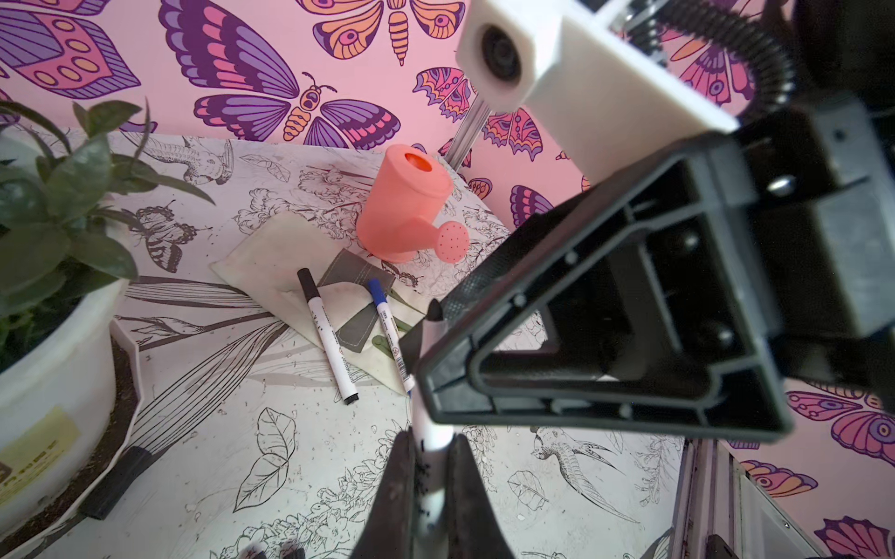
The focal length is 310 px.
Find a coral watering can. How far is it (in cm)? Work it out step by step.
Position in the image: (404, 202)
Endpoints: (401, 262), (441, 166)
Span in pixels = sqrt((441 - 401)**2 + (262 - 166)**2) = 104 px
Actual span ~ 13.4 cm
Depth = focal length * actual span / span in pixels = 310 * 13.4 / 104 = 39.9 cm
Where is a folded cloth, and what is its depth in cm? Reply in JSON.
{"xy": [261, 261], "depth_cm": 32.9}
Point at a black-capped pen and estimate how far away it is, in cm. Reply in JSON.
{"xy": [327, 338], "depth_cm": 30.2}
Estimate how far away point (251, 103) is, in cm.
43.9
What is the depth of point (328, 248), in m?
0.391
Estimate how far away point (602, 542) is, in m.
0.326
